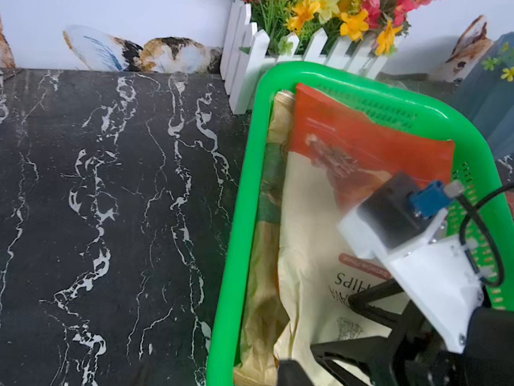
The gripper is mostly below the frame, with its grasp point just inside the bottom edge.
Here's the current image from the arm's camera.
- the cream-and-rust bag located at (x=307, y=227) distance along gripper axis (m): 0.179
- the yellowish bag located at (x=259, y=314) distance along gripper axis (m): 0.129
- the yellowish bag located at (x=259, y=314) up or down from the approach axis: down
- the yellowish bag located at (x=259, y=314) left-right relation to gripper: right
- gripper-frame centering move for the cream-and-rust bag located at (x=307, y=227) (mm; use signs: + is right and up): (81, -59)
